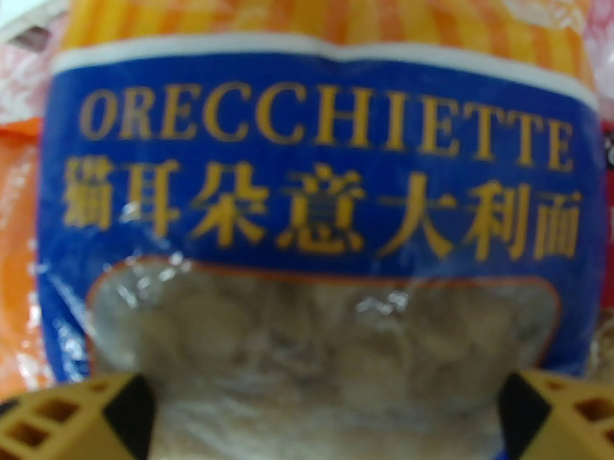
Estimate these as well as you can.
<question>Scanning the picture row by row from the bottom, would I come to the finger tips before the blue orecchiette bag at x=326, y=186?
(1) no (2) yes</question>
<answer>2</answer>
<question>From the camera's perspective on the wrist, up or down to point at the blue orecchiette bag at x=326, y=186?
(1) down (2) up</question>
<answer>2</answer>
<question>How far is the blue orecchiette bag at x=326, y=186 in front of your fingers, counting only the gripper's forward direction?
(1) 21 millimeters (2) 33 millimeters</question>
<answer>1</answer>
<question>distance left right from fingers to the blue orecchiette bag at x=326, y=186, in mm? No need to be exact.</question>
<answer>Left 2 millimeters</answer>
